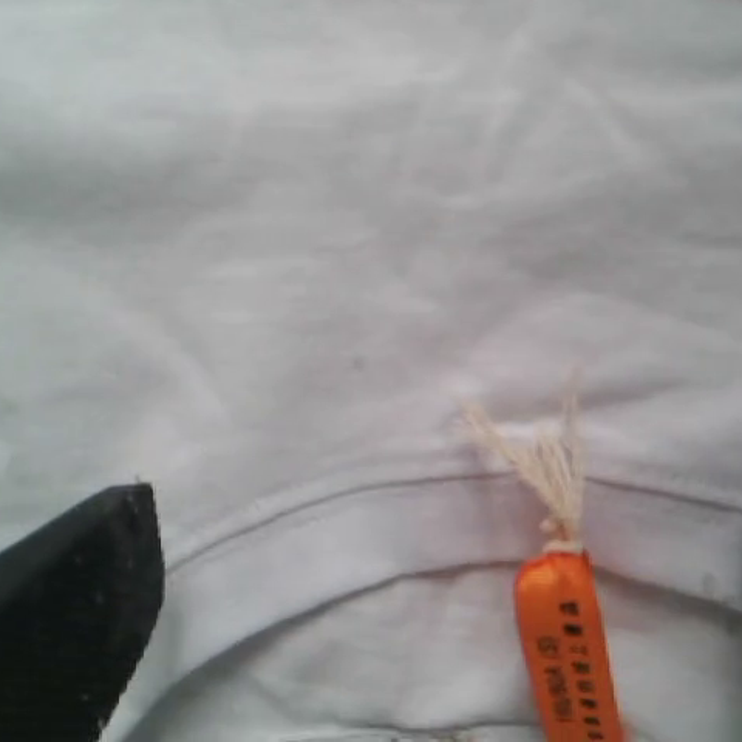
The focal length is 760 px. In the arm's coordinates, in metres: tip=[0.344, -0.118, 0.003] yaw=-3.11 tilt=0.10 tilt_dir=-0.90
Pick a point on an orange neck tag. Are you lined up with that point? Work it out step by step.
Orange neck tag: at (565, 650)
Spot straight below the gripper: (472, 480)
Gap right in the image ≈ 0.016 m
Gap up in the image ≈ -0.018 m
Image right, in the arm's axes = (cos(yaw), sin(yaw)) = (cos(-3.11), sin(-3.11)) = (-1.000, -0.032)
Image up, in the arm's axes = (-sin(yaw), cos(yaw)) = (0.032, -1.000)
Move = gap right × image right + gap up × image up = 0.016 × (-1.000, -0.032) + (-0.018) × (0.032, -1.000) = (-0.017, 0.017) m
Goal = tip + move = (0.344, -0.118) + (-0.017, 0.017) = (0.327, -0.101) m
Distance to move = √((-0.017)² + 0.017²) = 0.024 m
Lined up (within 0.02 m)? 0.024 ≥ 0.02, so no
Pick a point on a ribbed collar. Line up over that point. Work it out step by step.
Ribbed collar: at (350, 535)
Spot straight below the gripper: (472, 480)
Gap right in the image ≈ -0.022 m
Gap up in the image ≈ -0.012 m
Image right, in the arm's axes = (cos(yaw), sin(yaw)) = (cos(-3.11), sin(-3.11)) = (-1.000, -0.032)
Image up, in the arm's axes = (-sin(yaw), cos(yaw)) = (0.032, -1.000)
Move = gap right × image right + gap up × image up = -0.022 × (-1.000, -0.032) + (-0.012) × (0.032, -1.000) = (0.022, 0.013) m
Goal = tip + move = (0.344, -0.118) + (0.022, 0.013) = (0.366, -0.105) m
Distance to move = √(0.022² + 0.013²) = 0.026 m
Lined up before the move (within 0.02 m)? 0.026 ≥ 0.02, so no
